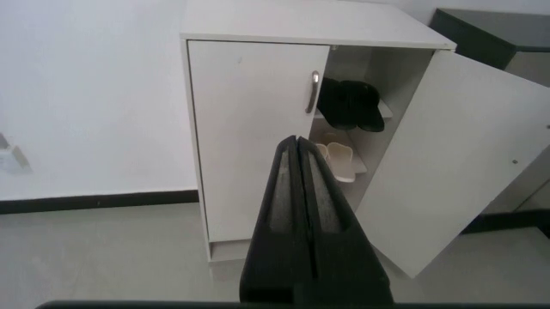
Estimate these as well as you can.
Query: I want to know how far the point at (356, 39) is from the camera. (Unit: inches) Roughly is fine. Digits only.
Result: 22
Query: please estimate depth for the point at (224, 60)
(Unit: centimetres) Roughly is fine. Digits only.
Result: 53
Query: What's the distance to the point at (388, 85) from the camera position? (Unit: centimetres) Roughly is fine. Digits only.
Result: 84
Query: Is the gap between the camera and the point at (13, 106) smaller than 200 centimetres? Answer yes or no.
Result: yes
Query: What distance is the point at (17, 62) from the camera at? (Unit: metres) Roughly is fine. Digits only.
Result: 0.77
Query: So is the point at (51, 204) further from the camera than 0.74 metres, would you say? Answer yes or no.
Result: yes
